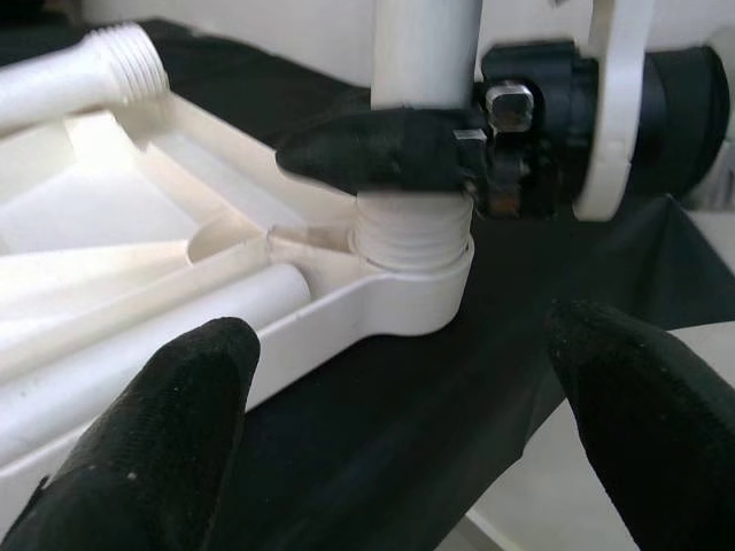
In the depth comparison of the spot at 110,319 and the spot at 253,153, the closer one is the spot at 110,319.
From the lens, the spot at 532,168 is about 15.0 centimetres away.
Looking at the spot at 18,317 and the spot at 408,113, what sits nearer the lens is the spot at 408,113.
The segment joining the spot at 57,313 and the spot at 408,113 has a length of 18.8 centimetres.
